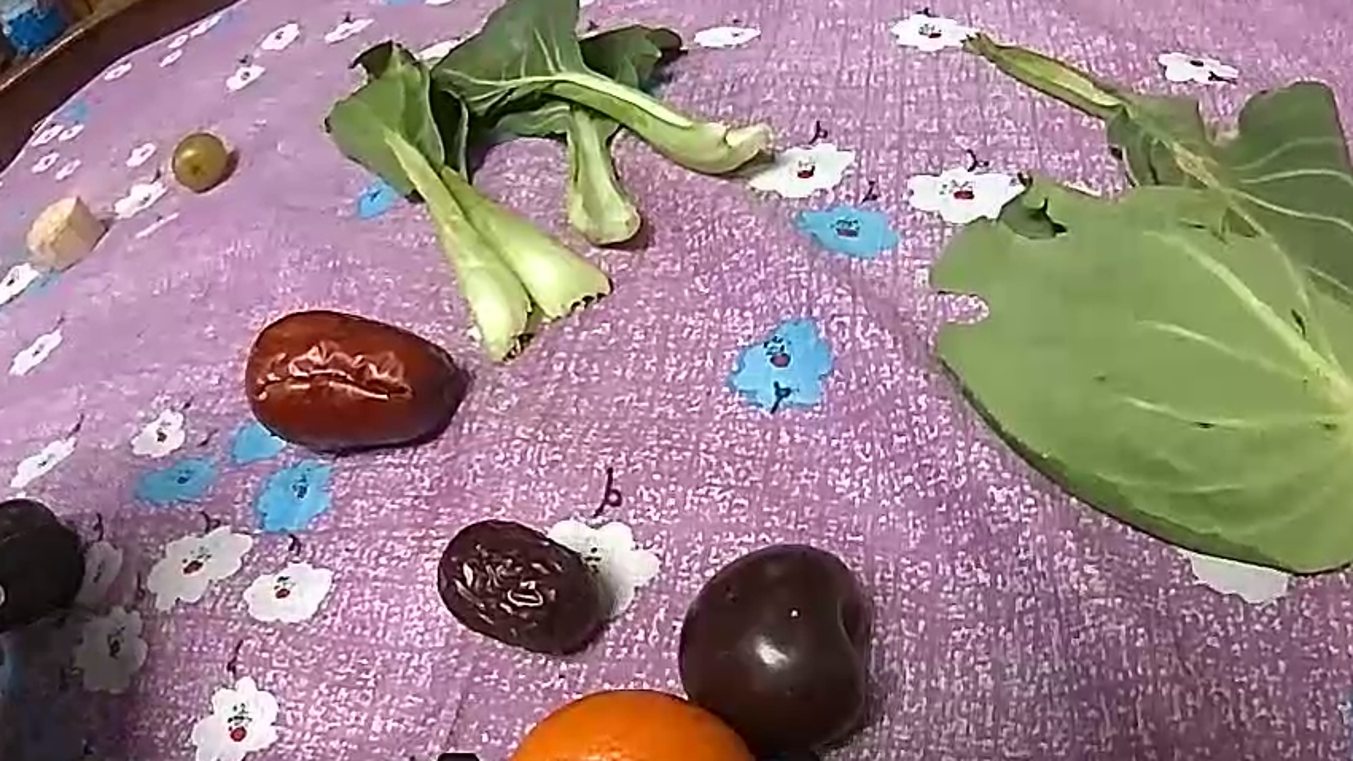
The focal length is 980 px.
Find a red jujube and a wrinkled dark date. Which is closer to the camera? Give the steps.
Red jujube: pixel (352, 379), depth ~ 18.9 cm
Wrinkled dark date: pixel (519, 586), depth ~ 14.7 cm
Depths: 14.7 < 18.9
Answer: wrinkled dark date
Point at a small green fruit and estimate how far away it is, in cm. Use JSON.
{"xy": [201, 161], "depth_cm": 34.3}
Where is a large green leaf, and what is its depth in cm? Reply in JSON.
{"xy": [1272, 355], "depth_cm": 13.0}
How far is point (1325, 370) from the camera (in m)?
0.126
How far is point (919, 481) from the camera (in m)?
0.151
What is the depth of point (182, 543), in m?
0.205
